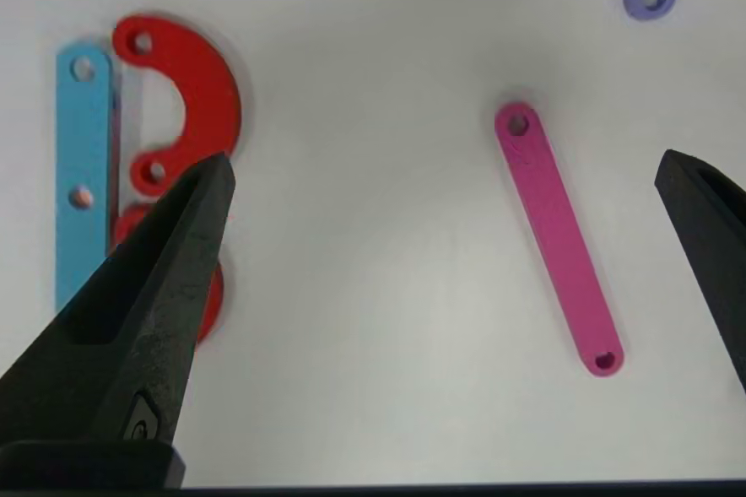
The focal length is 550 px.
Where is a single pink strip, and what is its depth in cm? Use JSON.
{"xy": [558, 239], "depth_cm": 22.9}
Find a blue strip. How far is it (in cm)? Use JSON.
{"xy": [80, 170], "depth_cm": 21.2}
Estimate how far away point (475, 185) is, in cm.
22.9
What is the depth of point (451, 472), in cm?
25.7
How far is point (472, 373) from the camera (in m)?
0.247
